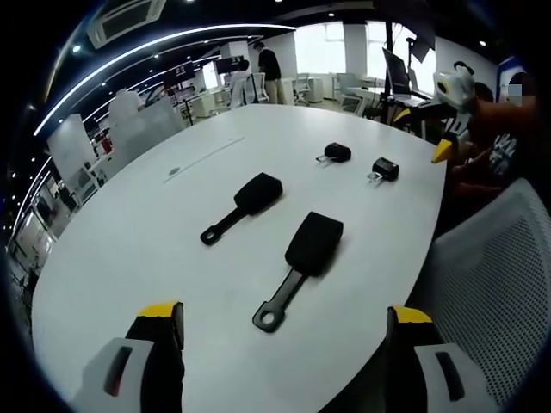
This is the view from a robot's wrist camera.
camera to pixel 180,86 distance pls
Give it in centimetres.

237.1 centimetres.

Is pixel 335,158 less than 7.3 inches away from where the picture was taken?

No.

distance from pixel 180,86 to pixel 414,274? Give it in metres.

3.978 metres.

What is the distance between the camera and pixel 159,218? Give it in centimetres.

31.7 centimetres.

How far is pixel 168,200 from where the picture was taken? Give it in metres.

0.355 metres.

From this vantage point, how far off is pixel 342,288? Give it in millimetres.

192 millimetres.

